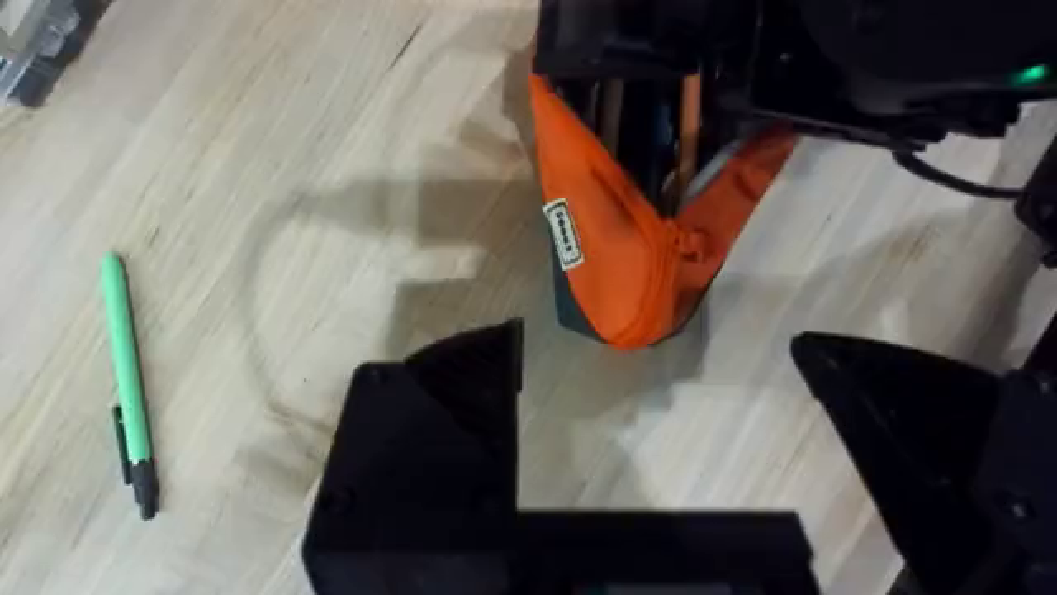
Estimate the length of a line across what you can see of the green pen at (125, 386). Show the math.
Actual span ≈ 14.6 cm
Edge pixels: (105, 254), (146, 520)
Span in pixels = √((146 − 105)² + (520 − 254)²) = 269 px
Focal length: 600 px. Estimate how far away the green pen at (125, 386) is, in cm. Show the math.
Distance = focal length × actual span / span in pixels = 600 × 14.6 / 269 = 32.6 cm
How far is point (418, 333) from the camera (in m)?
0.353
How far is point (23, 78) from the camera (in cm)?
30.6
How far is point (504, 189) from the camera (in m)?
0.356
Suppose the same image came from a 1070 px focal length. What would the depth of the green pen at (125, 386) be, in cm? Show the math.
Distance = focal length × actual span / span in pixels = 1070 × 14.6 / 269 = 58.1 cm
